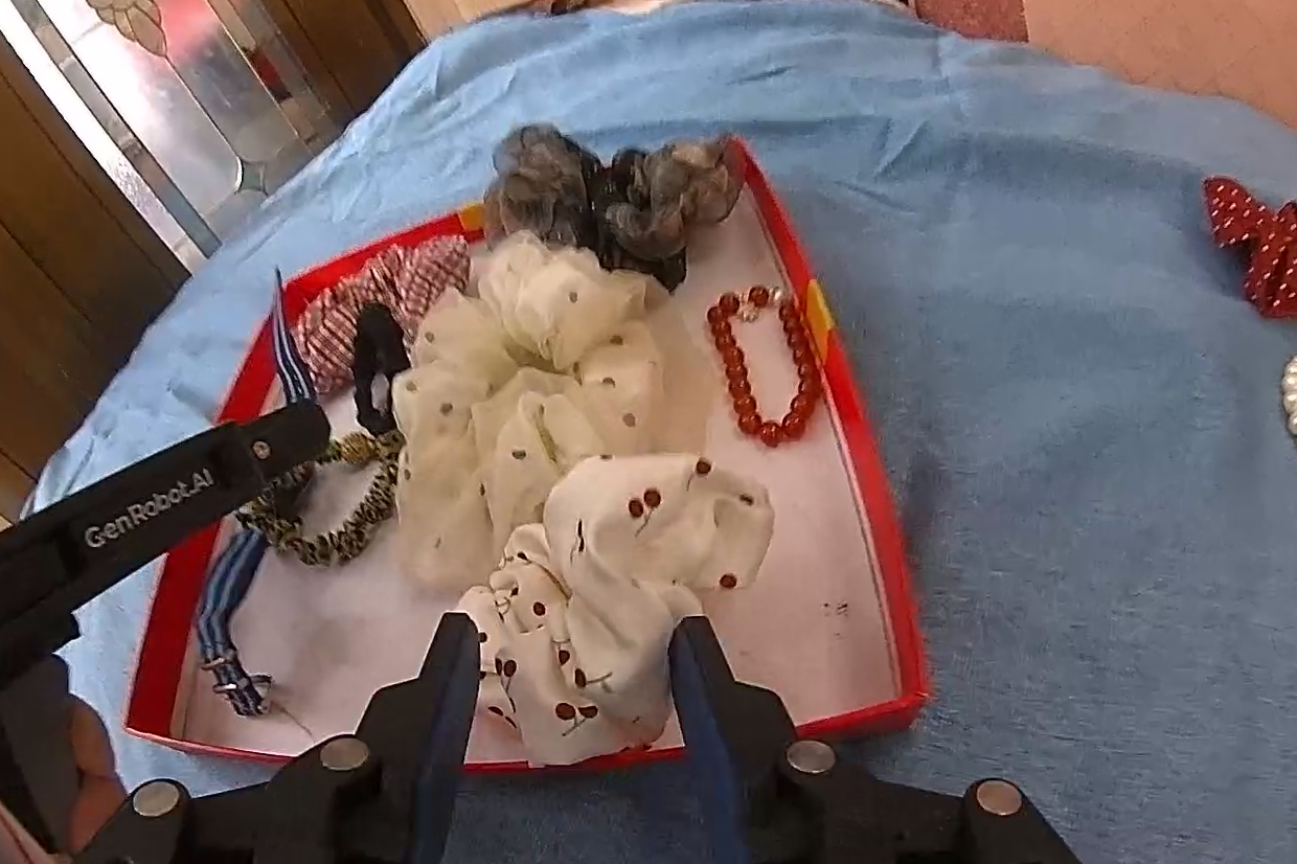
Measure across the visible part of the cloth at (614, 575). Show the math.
True size ≈ 7.0 cm
Opposite edges: (520, 735), (686, 455)
Apparent size = √((686 - 520)² + (735 - 455)²) = 326 px
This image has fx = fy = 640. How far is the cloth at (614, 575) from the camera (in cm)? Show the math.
Distance = focal length × true size / apparent size = 640 × 7.0 / 326 = 13.7 cm
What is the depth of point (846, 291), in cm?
22.6
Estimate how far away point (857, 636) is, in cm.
15.1
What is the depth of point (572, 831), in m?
0.148
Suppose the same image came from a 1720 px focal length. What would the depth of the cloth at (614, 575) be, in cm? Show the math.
Distance = focal length × true size / apparent size = 1720 × 7.0 / 326 = 36.9 cm
